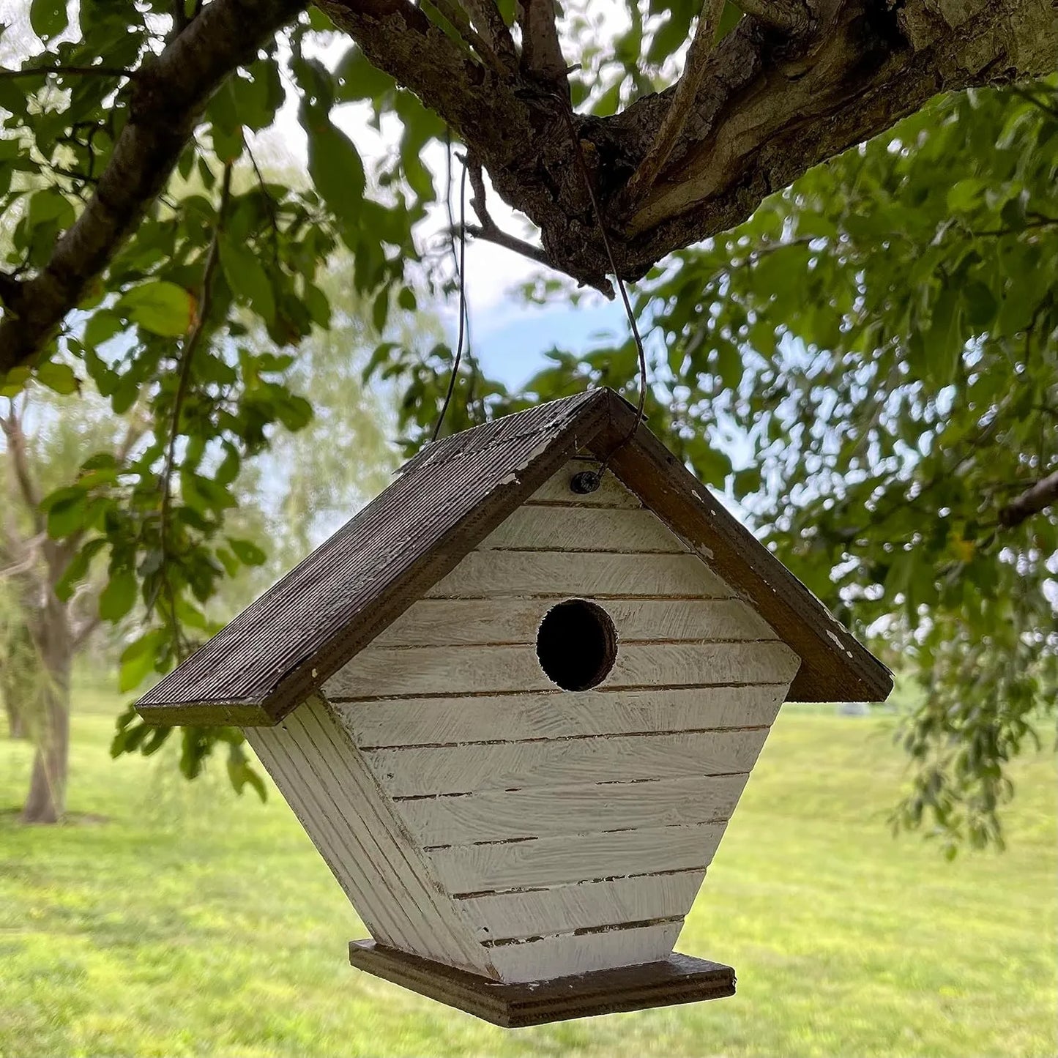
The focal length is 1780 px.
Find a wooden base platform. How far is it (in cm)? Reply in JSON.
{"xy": [553, 991], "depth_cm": 65.7}
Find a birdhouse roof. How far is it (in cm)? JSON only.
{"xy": [449, 532], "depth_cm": 62.9}
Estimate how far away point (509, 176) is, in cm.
62.5
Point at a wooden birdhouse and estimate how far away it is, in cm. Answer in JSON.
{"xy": [523, 706], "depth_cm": 67.1}
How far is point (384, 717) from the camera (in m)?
0.64
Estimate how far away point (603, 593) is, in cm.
69.1
